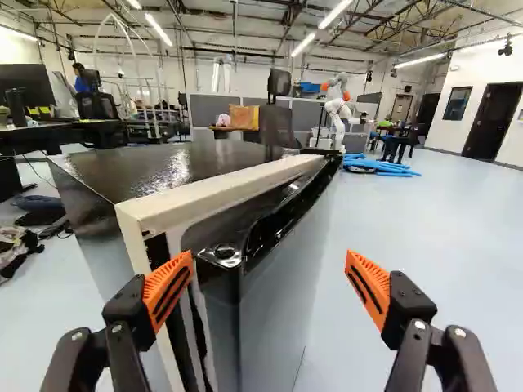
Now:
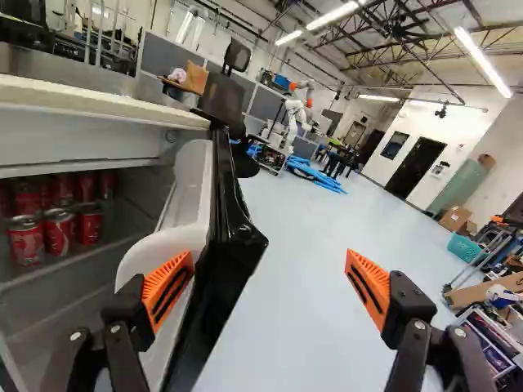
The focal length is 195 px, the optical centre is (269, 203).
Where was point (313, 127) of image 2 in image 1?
[362, 118]
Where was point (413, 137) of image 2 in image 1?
[479, 87]
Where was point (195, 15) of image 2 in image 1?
[221, 64]
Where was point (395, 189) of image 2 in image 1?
[476, 152]
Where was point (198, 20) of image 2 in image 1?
[225, 67]
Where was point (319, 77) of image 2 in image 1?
[343, 67]
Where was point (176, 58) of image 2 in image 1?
[218, 106]
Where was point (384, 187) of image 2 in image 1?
[461, 154]
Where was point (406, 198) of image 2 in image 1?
[495, 158]
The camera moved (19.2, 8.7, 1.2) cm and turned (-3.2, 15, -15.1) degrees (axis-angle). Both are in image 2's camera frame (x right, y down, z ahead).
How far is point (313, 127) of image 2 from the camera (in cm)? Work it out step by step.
In image 1: (362, 118)
Lens distortion: small
Corrected for the turn = (362, 118) rotated by (3.2, -15, 15.1) degrees = (325, 133)
Parallax in x = 325 − 313 = 12 px
Pixels from centre = 325 − 269 = 56 px
Depth = (focal length × move right − pixels from centre × move ahead) / parallax = (195 × 19.2 − 56 × 1.2) / 12 = (3744 − 67.2) / 12 = 3676.8 / 12 = 306.4 cm
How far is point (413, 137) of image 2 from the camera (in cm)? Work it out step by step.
In image 1: (479, 87)
Lens distortion: too large to triangulate
Depth ≈ 652.2 cm
